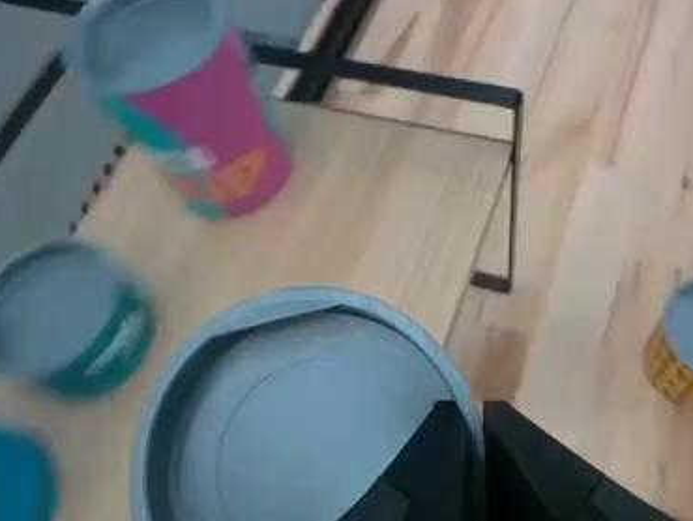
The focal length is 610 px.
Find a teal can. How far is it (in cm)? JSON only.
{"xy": [66, 308], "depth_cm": 24.9}
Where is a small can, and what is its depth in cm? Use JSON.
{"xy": [158, 53], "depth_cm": 23.1}
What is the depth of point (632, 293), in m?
0.412
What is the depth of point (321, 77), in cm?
50.8
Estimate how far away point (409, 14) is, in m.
0.546
